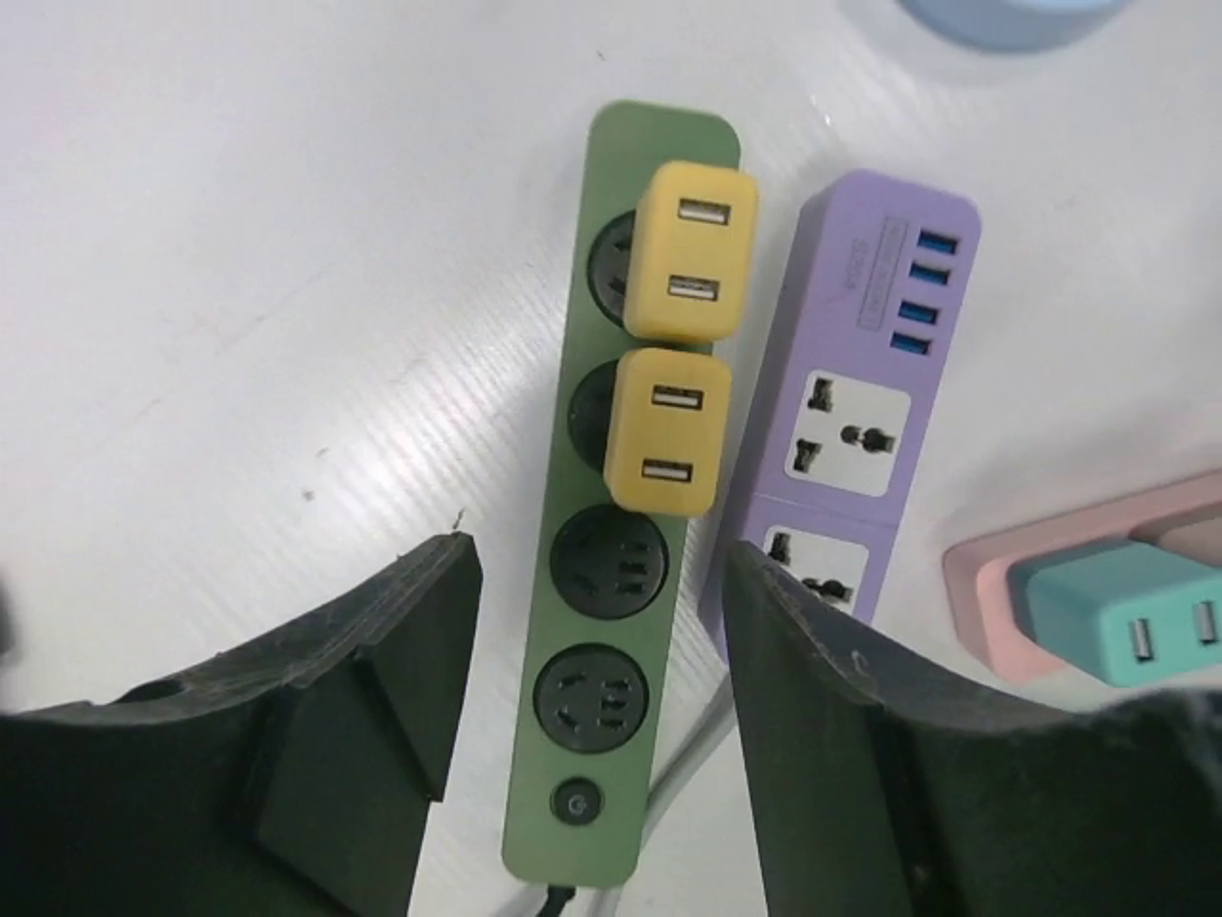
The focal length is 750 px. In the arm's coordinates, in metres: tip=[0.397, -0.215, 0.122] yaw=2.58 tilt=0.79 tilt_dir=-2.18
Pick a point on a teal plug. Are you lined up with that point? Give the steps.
Teal plug: at (1127, 610)
Going straight down, the gripper lands at: (596, 491)
Offset right in the image ≈ 0.139 m
Offset up in the image ≈ -0.026 m
Image right, in the arm's axes = (cos(yaw), sin(yaw)) = (cos(2.58), sin(2.58)) = (-0.846, 0.533)
Image up, in the arm's axes = (-sin(yaw), cos(yaw)) = (-0.533, -0.846)
Move = offset right × image right + offset up × image up = 0.139 × (-0.846, 0.533) + (-0.026) × (-0.533, -0.846) = (-0.104, 0.096) m
Target = tip + move = (0.397, -0.215) + (-0.104, 0.096) = (0.293, -0.119) m
Distance to move = √((-0.104)² + 0.096²) = 0.142 m
Lined up (within 0.02 m)? 0.142 ≥ 0.02, so no
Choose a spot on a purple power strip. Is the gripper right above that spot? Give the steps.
Purple power strip: at (884, 247)
Going straight down, the gripper lands at: (596, 491)
Offset right in the image ≈ 0.085 m
Offset up in the image ≈ 0.074 m
Image right, in the arm's axes = (cos(yaw), sin(yaw)) = (cos(2.58), sin(2.58)) = (-0.846, 0.533)
Image up, in the arm's axes = (-sin(yaw), cos(yaw)) = (-0.533, -0.846)
Move = offset right × image right + offset up × image up = 0.085 × (-0.846, 0.533) + 0.074 × (-0.533, -0.846) = (-0.111, -0.017) m
Target = tip + move = (0.397, -0.215) + (-0.111, -0.017) = (0.286, -0.232) m
Distance to move = √((-0.111)² + (-0.017)²) = 0.112 m
Lined up (within 0.02 m)? 0.112 ≥ 0.02, so no
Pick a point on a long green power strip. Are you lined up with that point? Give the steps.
Long green power strip: at (634, 138)
Going straight down, the gripper lands at: (596, 491)
Offset right in the image ≈ 0.011 m
Offset up in the image ≈ 0.103 m
Image right, in the arm's axes = (cos(yaw), sin(yaw)) = (cos(2.58), sin(2.58)) = (-0.846, 0.533)
Image up, in the arm's axes = (-sin(yaw), cos(yaw)) = (-0.533, -0.846)
Move = offset right × image right + offset up × image up = 0.011 × (-0.846, 0.533) + 0.103 × (-0.533, -0.846) = (-0.064, -0.081) m
Target = tip + move = (0.397, -0.215) + (-0.064, -0.081) = (0.333, -0.296) m
Distance to move = √((-0.064)² + (-0.081)²) = 0.103 m
Lined up (within 0.02 m)? 0.103 ≥ 0.02, so no
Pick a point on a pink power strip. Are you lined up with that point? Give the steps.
Pink power strip: at (978, 564)
Going straight down, the gripper lands at: (596, 491)
Offset right in the image ≈ 0.125 m
Offset up in the image ≈ -0.025 m
Image right, in the arm's axes = (cos(yaw), sin(yaw)) = (cos(2.58), sin(2.58)) = (-0.846, 0.533)
Image up, in the arm's axes = (-sin(yaw), cos(yaw)) = (-0.533, -0.846)
Move = offset right × image right + offset up × image up = 0.125 × (-0.846, 0.533) + (-0.025) × (-0.533, -0.846) = (-0.092, 0.088) m
Target = tip + move = (0.397, -0.215) + (-0.092, 0.088) = (0.305, -0.127) m
Distance to move = √((-0.092)² + 0.088²) = 0.127 m
Lined up (within 0.02 m)? 0.127 ≥ 0.02, so no
